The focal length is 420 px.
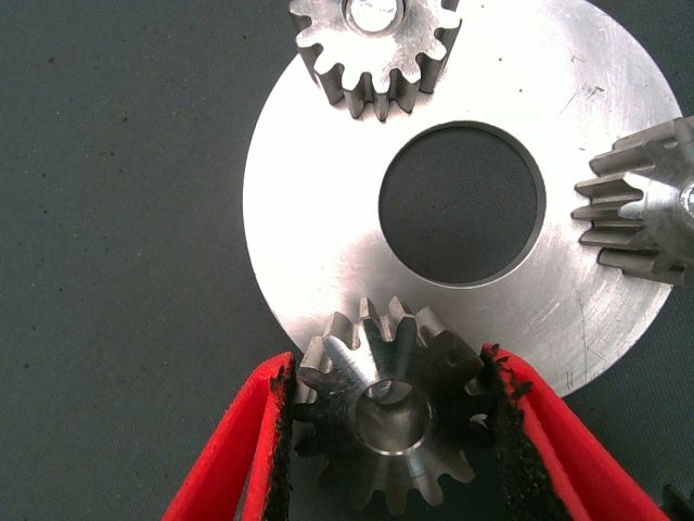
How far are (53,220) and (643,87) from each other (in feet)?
0.64

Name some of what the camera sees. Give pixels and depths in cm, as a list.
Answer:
- smaller gear (385,418): 9.1 cm
- round silver plate (326,228): 13.1 cm

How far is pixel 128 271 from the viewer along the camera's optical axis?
142mm

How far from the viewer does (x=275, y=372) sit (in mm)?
83

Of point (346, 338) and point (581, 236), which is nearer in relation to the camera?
point (346, 338)

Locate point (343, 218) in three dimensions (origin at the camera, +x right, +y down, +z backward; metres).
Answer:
(-0.003, -0.011, -0.131)

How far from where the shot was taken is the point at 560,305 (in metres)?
0.13

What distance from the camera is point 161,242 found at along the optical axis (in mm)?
141

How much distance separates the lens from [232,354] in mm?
142

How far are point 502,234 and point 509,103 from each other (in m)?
0.04

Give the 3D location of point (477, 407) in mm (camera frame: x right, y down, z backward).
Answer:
(25, 31, -85)

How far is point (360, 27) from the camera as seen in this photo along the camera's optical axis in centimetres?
10.1

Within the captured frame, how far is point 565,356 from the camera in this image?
12.9cm

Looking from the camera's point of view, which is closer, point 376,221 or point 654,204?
point 654,204

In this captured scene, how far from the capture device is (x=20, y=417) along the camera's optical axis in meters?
0.15

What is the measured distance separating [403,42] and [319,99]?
3.6 centimetres

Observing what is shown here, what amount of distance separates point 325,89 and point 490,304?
0.264ft
